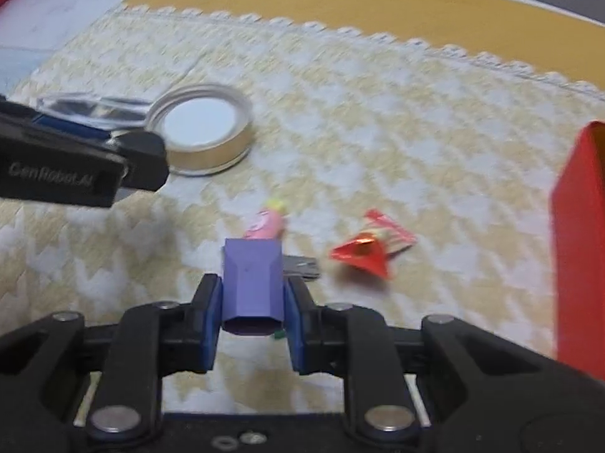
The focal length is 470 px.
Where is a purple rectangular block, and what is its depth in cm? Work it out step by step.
Location: (252, 262)
Edge pixels: (252, 239), (252, 334)
Span in the image = 334 − 239 = 95 px
Real span ≈ 3.0 cm
Depth = focal length × real span ÷ span in the image = 470 × 3.0 ÷ 95 = 14.8 cm
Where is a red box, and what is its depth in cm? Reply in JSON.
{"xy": [602, 242], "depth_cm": 18.1}
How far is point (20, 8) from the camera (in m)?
0.59
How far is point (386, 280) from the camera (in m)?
0.25
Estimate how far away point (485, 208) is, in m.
0.28
